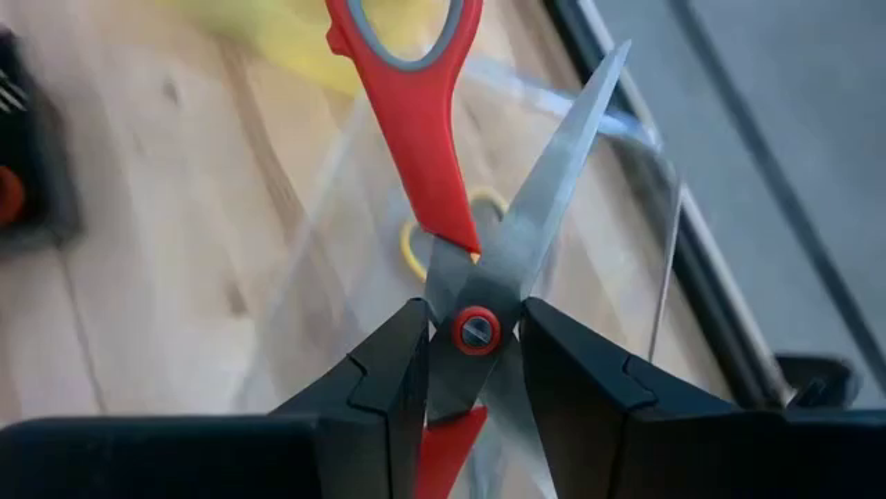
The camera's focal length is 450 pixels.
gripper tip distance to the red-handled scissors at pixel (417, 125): 50 mm.
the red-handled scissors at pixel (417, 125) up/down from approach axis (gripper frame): Up by 45 mm.
